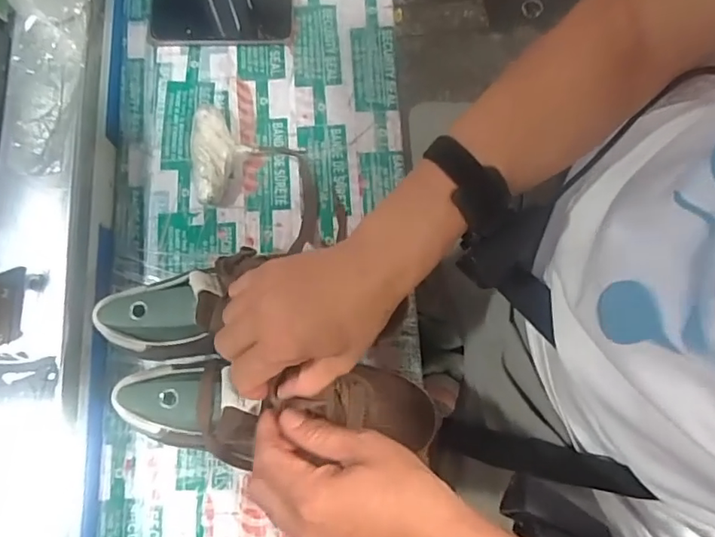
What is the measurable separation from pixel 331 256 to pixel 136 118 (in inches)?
14.28

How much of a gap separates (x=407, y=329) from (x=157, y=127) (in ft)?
1.174

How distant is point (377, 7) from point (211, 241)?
1.128 ft

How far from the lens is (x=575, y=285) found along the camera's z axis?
41.4 cm

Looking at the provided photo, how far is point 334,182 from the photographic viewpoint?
59.3 cm

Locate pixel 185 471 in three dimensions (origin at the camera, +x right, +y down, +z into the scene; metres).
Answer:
(-0.166, 0.196, 0.518)

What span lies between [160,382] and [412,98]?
1.153m

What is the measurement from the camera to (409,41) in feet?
4.658

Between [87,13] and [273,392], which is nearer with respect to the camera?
[273,392]

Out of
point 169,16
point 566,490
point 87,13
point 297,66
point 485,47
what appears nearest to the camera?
point 566,490

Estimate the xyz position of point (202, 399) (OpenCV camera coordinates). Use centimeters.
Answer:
(-12.6, 10.6, 43.6)

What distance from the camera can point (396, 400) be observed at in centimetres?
49.1

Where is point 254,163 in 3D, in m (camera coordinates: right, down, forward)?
(-0.114, -0.116, 0.594)

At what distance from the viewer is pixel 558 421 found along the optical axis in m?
0.497

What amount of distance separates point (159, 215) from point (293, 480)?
0.344m

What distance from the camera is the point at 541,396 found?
509mm

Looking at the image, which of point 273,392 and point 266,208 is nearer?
point 273,392

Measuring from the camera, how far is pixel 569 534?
369mm

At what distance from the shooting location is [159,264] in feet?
1.846

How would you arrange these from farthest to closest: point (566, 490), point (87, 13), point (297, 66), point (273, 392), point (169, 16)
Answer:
point (169, 16) → point (297, 66) → point (87, 13) → point (566, 490) → point (273, 392)

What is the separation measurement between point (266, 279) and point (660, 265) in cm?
25.4

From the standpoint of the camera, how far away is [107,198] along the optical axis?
0.566 m

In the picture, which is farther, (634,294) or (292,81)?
(292,81)
